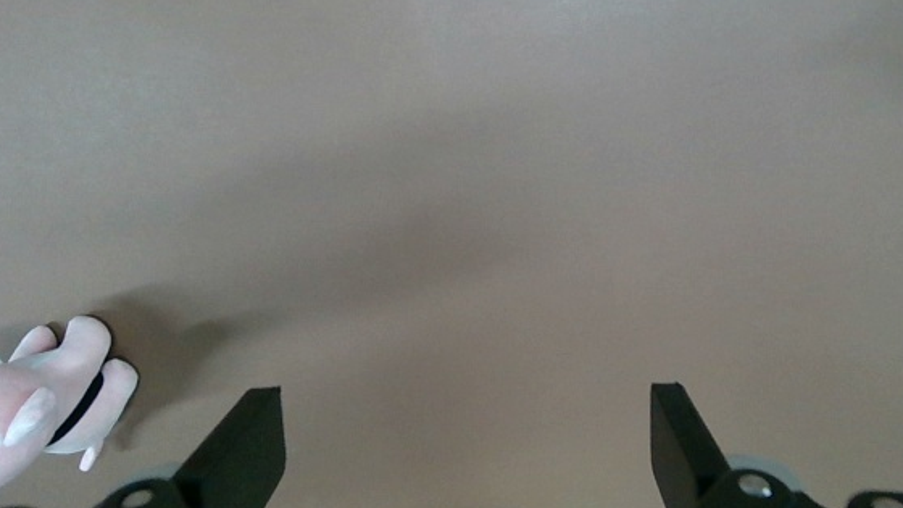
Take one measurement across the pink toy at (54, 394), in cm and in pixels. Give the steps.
Actual size ~ 12.1 cm
Endpoints: (38, 325), (67, 451)
Apparent size = sqrt((67 - 38)**2 + (451 - 325)**2) = 129 px
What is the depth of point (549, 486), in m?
0.634
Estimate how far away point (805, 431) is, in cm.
61.9
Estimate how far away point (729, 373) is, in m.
0.606
